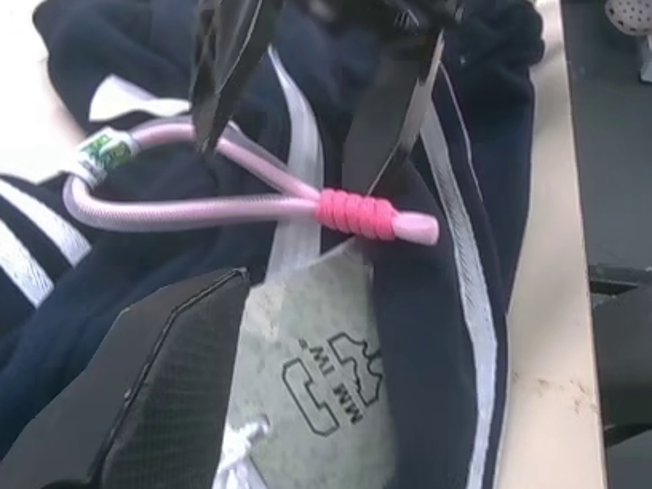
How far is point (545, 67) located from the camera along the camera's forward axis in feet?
1.16

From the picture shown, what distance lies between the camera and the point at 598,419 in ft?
0.76

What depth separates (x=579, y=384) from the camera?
239 millimetres

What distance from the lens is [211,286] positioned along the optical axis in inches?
3.56

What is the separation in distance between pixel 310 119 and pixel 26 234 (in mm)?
107

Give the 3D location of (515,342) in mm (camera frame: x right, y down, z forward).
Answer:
(76, 40, 248)

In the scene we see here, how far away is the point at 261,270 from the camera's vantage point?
210mm

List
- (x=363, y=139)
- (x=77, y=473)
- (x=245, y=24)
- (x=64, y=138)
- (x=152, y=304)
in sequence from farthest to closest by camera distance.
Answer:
1. (x=64, y=138)
2. (x=363, y=139)
3. (x=245, y=24)
4. (x=152, y=304)
5. (x=77, y=473)

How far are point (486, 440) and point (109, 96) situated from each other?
0.20 metres

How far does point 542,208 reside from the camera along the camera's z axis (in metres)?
0.29

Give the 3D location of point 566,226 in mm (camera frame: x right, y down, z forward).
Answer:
(114, -9, 288)

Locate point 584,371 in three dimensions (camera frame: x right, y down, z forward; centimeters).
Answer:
(10.3, 5.1, 24.2)

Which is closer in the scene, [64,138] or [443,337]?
[443,337]

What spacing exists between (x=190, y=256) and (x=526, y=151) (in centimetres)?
15.8

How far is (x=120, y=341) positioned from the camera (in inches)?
2.94

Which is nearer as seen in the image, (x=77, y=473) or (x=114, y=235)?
(x=77, y=473)

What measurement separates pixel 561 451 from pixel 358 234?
0.11m

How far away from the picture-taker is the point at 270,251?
21.1cm

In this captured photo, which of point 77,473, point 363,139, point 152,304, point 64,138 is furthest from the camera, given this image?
point 64,138

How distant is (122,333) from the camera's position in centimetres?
7.6

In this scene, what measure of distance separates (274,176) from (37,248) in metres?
0.08

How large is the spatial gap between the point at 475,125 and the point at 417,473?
0.546 feet

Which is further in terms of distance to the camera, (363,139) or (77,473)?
(363,139)
